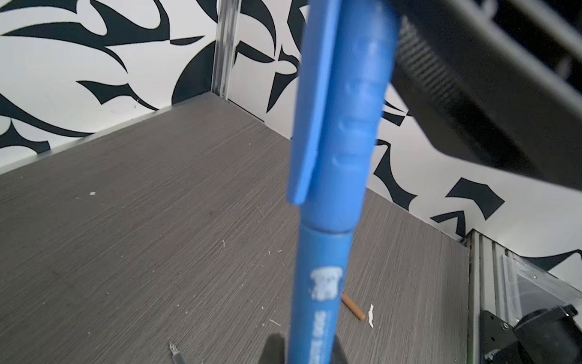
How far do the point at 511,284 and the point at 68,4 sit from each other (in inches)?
35.13

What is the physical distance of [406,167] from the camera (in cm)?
66.4

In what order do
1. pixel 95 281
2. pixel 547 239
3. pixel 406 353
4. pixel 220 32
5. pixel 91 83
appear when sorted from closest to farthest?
pixel 95 281, pixel 406 353, pixel 91 83, pixel 547 239, pixel 220 32

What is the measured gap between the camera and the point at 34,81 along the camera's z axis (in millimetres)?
449

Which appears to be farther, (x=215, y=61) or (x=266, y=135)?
(x=215, y=61)

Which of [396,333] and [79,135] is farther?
[79,135]

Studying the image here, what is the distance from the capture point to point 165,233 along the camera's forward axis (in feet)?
1.420

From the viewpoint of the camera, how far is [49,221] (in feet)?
1.302

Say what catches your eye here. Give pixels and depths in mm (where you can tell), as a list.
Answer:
- blue pen cap [349,97]
- orange-brown pen [353,305]: 423 mm

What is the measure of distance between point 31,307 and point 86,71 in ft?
1.184

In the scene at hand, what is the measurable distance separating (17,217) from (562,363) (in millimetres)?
689

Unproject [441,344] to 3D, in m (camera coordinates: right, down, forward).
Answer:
(0.229, 0.230, 0.425)

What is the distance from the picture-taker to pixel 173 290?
0.377 meters

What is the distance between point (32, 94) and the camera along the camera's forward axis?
0.453m

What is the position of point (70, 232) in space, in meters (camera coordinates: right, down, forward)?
(-0.296, 0.064, 0.395)

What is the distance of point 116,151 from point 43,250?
202 millimetres

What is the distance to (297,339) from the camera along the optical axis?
65 mm

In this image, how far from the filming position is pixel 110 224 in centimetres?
41.9
